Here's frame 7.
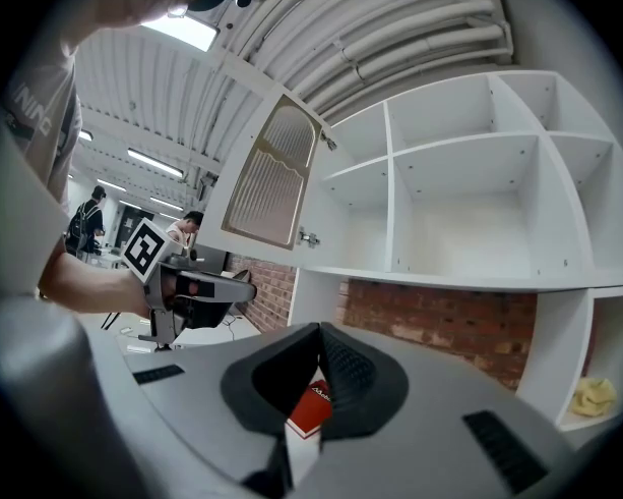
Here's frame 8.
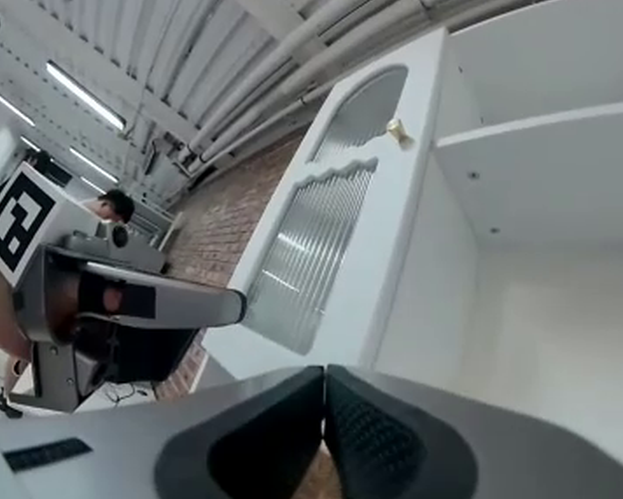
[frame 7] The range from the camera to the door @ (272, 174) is 41.7 centimeters.
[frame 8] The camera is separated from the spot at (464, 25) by 72.4 centimeters.
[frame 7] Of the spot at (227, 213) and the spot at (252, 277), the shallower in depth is the spot at (227, 213).
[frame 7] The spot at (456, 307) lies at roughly 36.3 centimeters from the camera.
